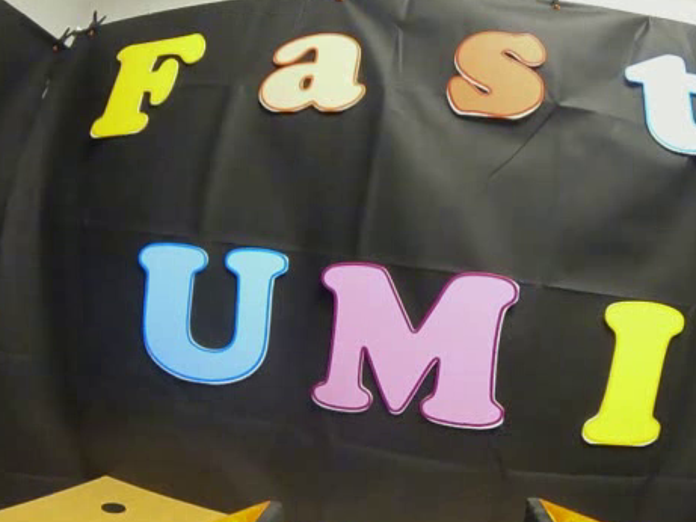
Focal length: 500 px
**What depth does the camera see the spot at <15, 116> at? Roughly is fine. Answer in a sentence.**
Seen from the camera, the spot at <15, 116> lies at a depth of 942mm.

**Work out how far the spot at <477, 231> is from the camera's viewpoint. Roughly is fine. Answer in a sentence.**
The spot at <477, 231> lies at roughly 841mm from the camera.

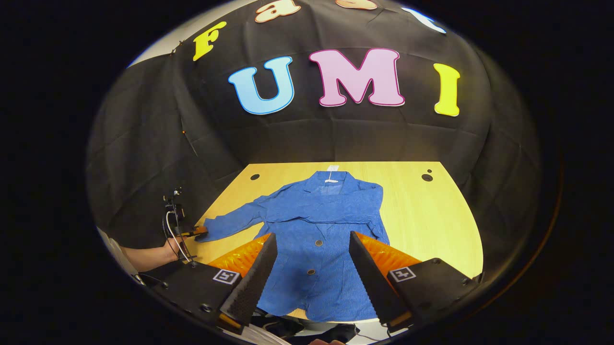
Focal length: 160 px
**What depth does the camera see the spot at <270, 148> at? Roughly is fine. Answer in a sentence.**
Seen from the camera, the spot at <270, 148> lies at a depth of 824mm.

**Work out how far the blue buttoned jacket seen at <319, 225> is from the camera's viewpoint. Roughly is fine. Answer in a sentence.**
The blue buttoned jacket seen at <319, 225> lies at roughly 451mm from the camera.

